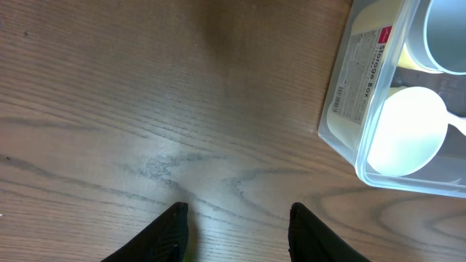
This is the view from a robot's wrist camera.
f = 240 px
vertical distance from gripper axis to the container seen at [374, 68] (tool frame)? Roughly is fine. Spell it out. Up thirty-seven millimetres
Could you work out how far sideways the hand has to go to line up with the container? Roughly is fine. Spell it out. Right one hundred eleven millimetres
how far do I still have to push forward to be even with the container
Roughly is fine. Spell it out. One hundred nineteen millimetres
